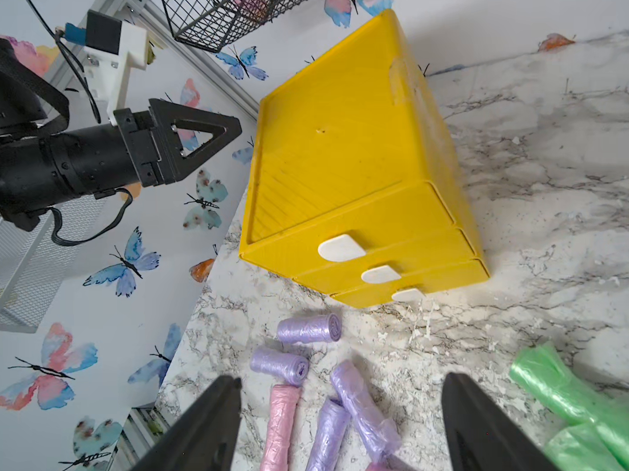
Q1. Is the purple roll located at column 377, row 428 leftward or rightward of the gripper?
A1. Right

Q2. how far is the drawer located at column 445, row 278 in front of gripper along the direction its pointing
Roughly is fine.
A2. About 22 cm

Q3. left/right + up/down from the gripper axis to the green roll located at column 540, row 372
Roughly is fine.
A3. 19 cm to the right; 15 cm down

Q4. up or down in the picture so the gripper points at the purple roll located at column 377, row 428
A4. Down

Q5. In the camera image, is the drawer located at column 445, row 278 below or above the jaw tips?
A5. Above

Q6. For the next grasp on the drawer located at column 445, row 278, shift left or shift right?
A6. Right

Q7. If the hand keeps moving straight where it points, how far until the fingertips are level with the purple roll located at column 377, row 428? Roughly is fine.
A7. About 14 cm

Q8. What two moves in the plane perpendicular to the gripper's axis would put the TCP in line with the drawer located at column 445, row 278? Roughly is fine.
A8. 12 cm to the right; 12 cm down

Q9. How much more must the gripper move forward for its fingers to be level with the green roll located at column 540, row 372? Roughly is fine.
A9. About 13 cm

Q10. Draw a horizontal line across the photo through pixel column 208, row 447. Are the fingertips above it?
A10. Yes

